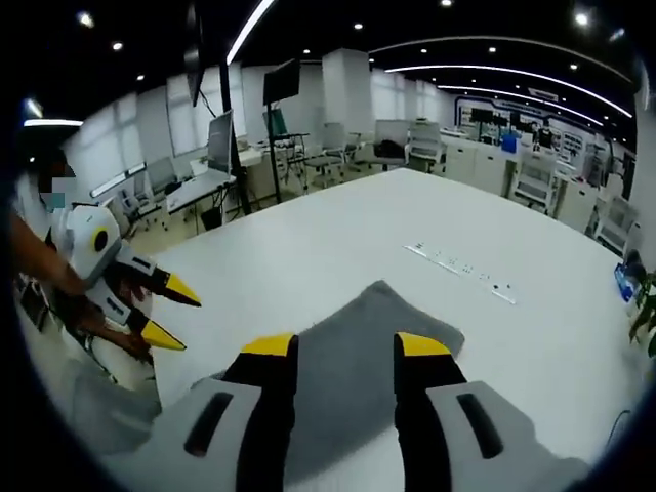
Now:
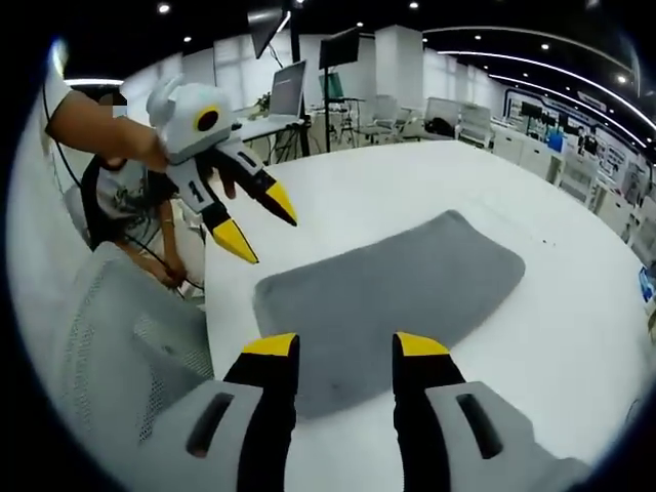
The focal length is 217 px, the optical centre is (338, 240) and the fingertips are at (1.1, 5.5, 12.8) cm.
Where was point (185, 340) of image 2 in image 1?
[145, 422]
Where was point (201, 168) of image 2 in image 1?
[110, 283]
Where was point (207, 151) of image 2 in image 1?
[109, 266]
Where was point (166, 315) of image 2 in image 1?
[128, 409]
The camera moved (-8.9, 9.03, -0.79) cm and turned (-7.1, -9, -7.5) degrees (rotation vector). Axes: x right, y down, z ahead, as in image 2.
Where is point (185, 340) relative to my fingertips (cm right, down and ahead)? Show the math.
In image 1: (145, 422)
Lens distortion: too large to triangulate
Depth ≈ 18.2 cm
Right of the camera ≈ -17.7 cm
Down from the camera ≈ 11.6 cm
Offset = (right, down, depth) − fingertips = (-17.7, 11.6, 18.2) − (1.1, 5.5, 12.8) = (-18.8, 6.1, 5.4) cm
Is that point where the fingertips would close? no
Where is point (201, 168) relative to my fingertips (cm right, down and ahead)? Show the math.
In image 1: (110, 283)
Lens distortion: too large to triangulate
Depth ≈ 19.3 cm
Right of the camera ≈ -15.0 cm
Down from the camera ≈ -7.9 cm
Offset = (right, down, depth) − fingertips = (-15.0, -7.9, 19.3) − (1.1, 5.5, 12.8) = (-16.1, -13.4, 6.5) cm
Is that point where the fingertips would close? no
